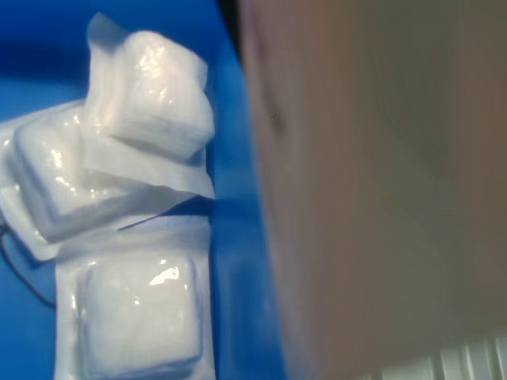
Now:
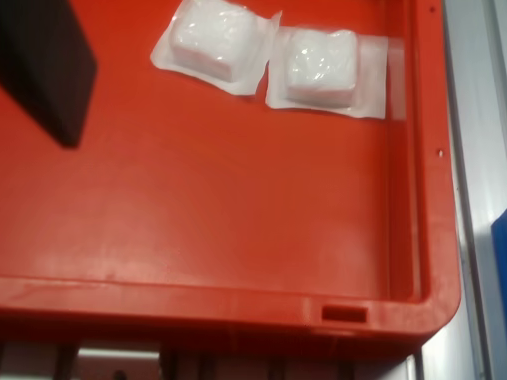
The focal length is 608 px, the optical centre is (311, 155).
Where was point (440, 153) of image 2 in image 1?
out of view
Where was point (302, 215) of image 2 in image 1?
out of view
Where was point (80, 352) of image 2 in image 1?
out of view
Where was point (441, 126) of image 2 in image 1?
out of view
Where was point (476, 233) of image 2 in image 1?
out of view
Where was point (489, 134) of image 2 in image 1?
out of view
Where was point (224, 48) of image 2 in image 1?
out of view
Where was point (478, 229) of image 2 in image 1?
out of view
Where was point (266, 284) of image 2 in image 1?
out of view
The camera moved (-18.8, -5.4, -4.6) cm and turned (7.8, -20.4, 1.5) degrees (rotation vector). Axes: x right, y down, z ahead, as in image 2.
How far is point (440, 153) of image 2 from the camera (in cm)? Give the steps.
Same point in image 1: out of view, so can't triangulate
Depth ≈ 33.6 cm
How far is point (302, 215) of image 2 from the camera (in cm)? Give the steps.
Same point in image 1: out of view, so can't triangulate
Depth ≈ 39.3 cm
